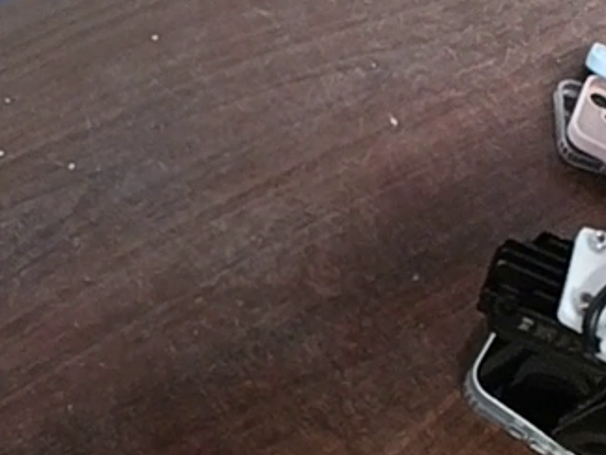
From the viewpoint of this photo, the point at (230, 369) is 298 millimetres away.
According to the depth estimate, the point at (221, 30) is 436 millimetres from the camera.
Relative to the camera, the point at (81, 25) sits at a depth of 437 millimetres.
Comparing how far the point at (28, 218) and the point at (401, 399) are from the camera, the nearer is the point at (401, 399).
